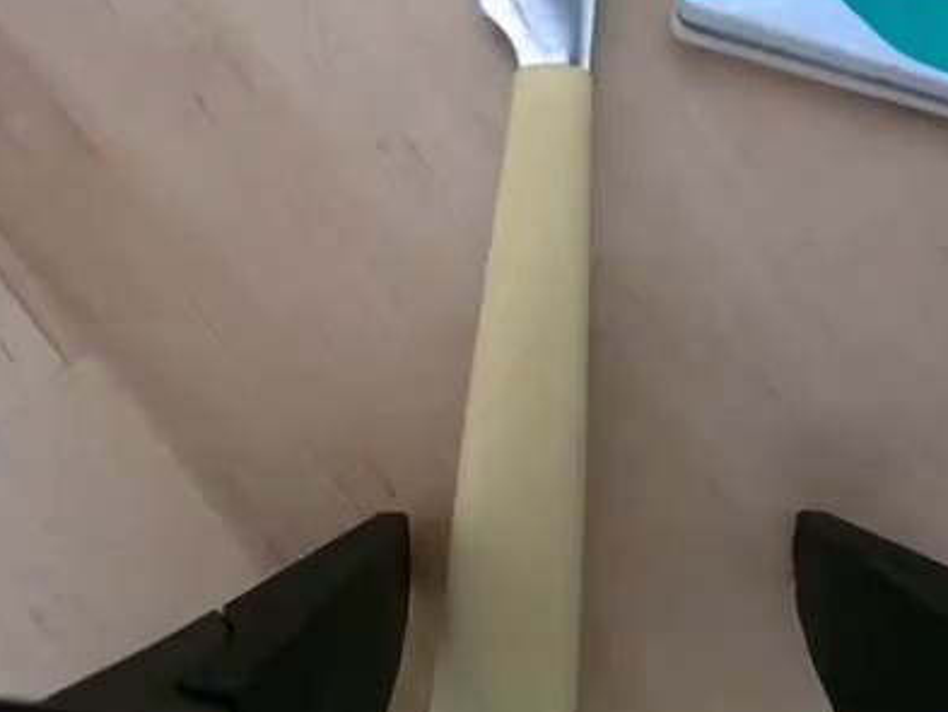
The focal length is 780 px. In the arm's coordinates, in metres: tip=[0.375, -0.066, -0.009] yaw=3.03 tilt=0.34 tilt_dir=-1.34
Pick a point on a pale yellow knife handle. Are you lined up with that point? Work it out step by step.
Pale yellow knife handle: pixel (507, 667)
Where the gripper would land: (609, 553)
Offset right in the picture ≈ -0.013 m
Offset up in the picture ≈ -0.013 m
Picture right, in the arm's axes = (cos(yaw), sin(yaw)) = (cos(3.03), sin(3.03)) = (-0.994, 0.111)
Picture up, in the arm's axes = (-sin(yaw), cos(yaw)) = (-0.111, -0.994)
Move = offset right * picture right + offset up * picture up = -0.013 * (-0.994, 0.111) + (-0.013) * (-0.111, -0.994) = (0.014, 0.011) m
New position = tip + move = (0.375, -0.066) + (0.014, 0.011) = (0.389, -0.055) m
Distance to move = sqrt(0.014^2 + 0.011^2) = 0.018 m
Lined up (within 0.02 m)? 0.018 < 0.02, so yes
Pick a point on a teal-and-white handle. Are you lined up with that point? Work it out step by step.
Teal-and-white handle: pixel (903, 37)
Where the gripper would land: (609, 553)
Offset right in the picture ≈ 0.036 m
Offset up in the picture ≈ 0.065 m
Picture right, in the arm's axes = (cos(yaw), sin(yaw)) = (cos(3.03), sin(3.03)) = (-0.994, 0.111)
Picture up, in the arm's axes = (-sin(yaw), cos(yaw)) = (-0.111, -0.994)
Move = offset right * picture right + offset up * picture up = 0.036 * (-0.994, 0.111) + 0.065 * (-0.111, -0.994) = (-0.043, -0.061) m
New position = tip + move = (0.375, -0.066) + (-0.043, -0.061) = (0.332, -0.127) m
Distance to move = sqrt((-0.043)^2 + (-0.061)^2) = 0.075 m
Lined up (within 0.02 m)? 0.075 >= 0.02, so no
